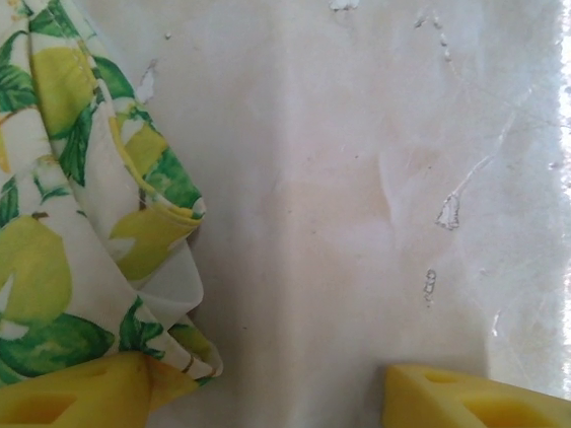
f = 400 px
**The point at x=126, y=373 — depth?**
around 7.8 cm

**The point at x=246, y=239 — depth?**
around 9.5 cm

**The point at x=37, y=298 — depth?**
around 8.6 cm

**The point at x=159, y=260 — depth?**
around 9.3 cm

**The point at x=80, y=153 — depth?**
around 9.0 cm

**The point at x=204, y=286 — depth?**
around 9.7 cm

